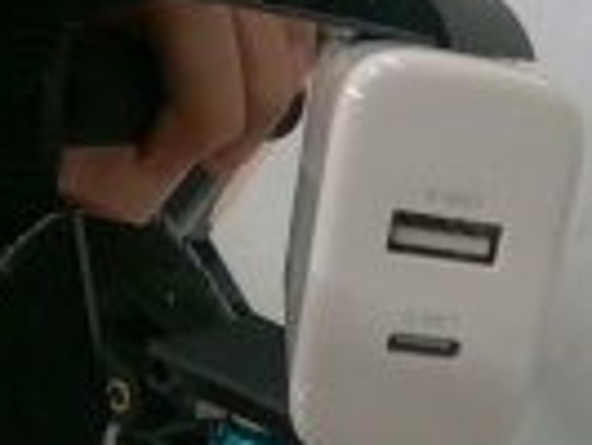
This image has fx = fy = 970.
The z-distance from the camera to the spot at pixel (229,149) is 22.2 centimetres.
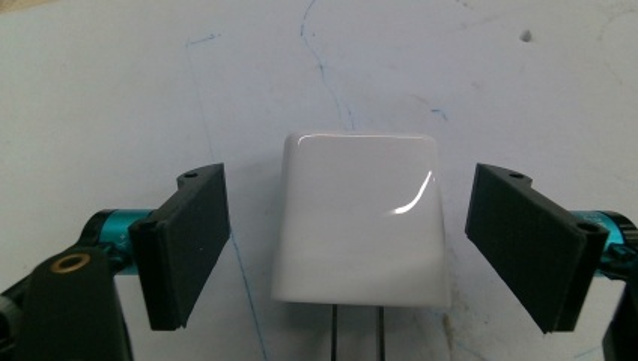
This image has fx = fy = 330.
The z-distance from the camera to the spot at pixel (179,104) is 13.5 centimetres.
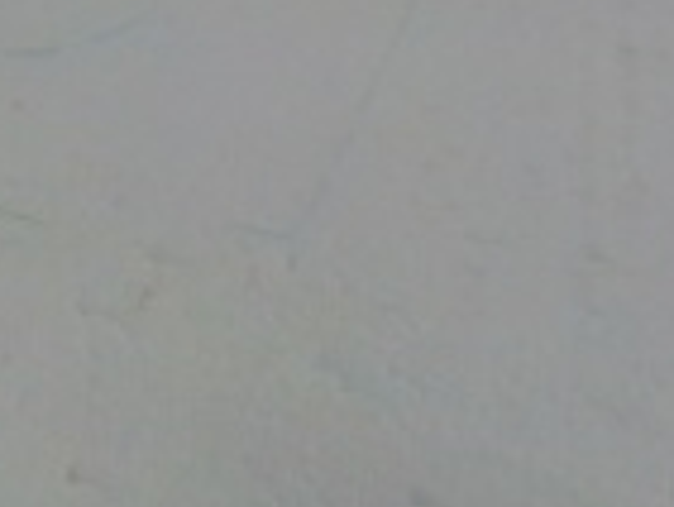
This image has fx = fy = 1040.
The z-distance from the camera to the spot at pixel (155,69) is 26.9 centimetres.
